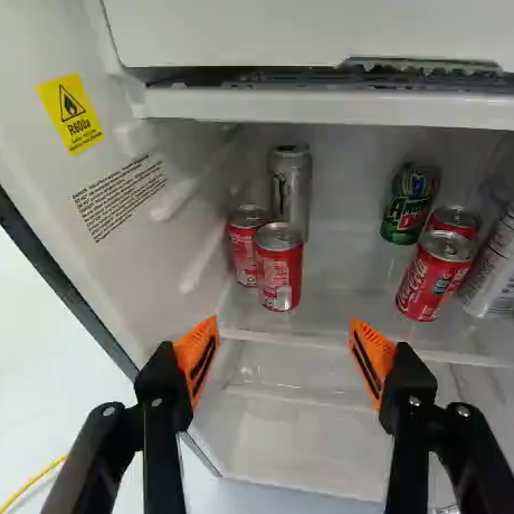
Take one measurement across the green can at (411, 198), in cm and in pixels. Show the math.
Physical span ≈ 12.4 cm
Endpoints: (400, 244), (420, 164)
Span in pixels = √((420 - 400)² + (244 - 164)²) = 82 px
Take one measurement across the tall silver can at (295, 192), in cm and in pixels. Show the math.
Physical span ≈ 5.5 cm
Endpoints: (272, 192), (310, 192)
Span in pixels = 310 - 272 = 38 px
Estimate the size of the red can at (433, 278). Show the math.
Physical span ≈ 11.1 cm
Endpoints: (417, 320), (453, 232)
Span in pixels = √((453 - 417)² + (320 - 232)²) = 95 px
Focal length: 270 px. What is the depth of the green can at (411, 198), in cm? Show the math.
Depth = focal length × physical span / span in pixels = 270 × 12.4 / 82 = 40.8 cm
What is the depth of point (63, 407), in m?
0.616
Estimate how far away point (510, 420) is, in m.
0.340
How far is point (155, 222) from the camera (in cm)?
21.7
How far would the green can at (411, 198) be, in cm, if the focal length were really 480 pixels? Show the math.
Depth = focal length × physical span / span in pixels = 480 × 12.4 / 82 = 72.6 cm
